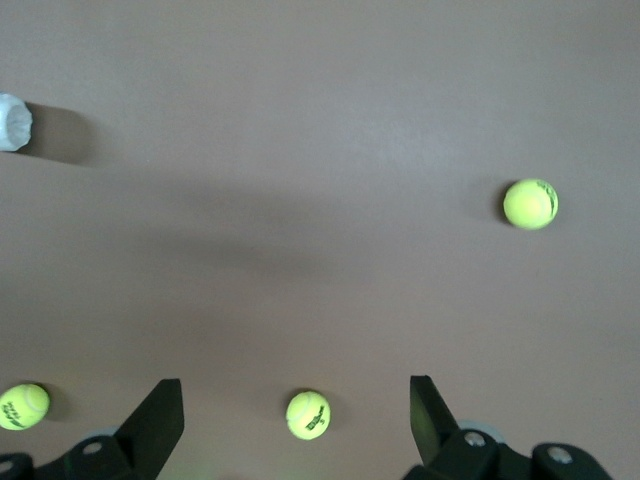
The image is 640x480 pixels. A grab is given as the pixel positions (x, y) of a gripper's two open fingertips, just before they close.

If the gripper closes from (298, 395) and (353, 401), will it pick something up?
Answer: No

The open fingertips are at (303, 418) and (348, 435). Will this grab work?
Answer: No

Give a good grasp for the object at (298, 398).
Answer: [[281, 409], [336, 415]]

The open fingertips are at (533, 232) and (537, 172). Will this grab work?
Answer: Yes

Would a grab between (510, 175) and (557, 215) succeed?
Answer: Yes

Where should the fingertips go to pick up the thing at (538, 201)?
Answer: [[517, 233], [537, 172]]

